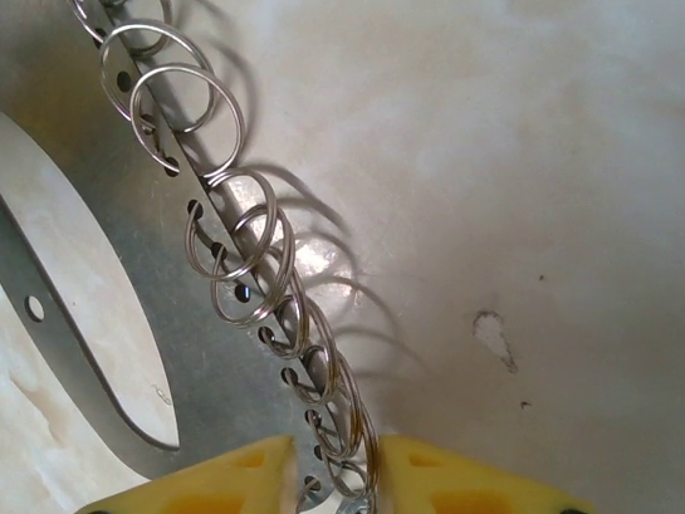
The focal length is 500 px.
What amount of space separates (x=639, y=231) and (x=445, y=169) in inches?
1.23

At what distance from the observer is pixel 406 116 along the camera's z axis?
0.09 m

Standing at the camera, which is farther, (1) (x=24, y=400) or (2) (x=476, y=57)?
(1) (x=24, y=400)

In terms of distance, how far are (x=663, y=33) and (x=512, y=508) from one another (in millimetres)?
68

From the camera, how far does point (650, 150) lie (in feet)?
0.24

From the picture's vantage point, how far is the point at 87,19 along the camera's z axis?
10.3cm

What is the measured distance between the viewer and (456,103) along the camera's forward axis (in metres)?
0.08

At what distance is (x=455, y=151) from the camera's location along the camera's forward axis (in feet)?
0.27

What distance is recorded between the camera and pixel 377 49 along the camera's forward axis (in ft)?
0.28

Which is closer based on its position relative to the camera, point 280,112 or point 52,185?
point 280,112

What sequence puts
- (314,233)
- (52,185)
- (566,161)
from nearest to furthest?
1. (566,161)
2. (314,233)
3. (52,185)

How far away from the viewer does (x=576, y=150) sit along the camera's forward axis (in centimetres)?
7.6

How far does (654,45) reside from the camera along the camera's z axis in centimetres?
7.0

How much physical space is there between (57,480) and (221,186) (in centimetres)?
12.2

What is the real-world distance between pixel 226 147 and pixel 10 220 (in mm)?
75

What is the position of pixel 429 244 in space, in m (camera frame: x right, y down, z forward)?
(0.015, -0.002, 0.089)

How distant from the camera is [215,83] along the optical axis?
0.315 ft

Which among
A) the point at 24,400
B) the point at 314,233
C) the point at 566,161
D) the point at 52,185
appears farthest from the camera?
the point at 24,400

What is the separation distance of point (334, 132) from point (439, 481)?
6.1cm

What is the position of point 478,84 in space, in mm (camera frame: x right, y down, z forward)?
(22, -27, 80)

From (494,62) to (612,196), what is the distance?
0.03 meters

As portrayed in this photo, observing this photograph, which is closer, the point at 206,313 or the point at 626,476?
the point at 626,476

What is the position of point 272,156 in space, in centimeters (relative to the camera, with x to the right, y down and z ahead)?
(-1.4, -2.0, 9.7)
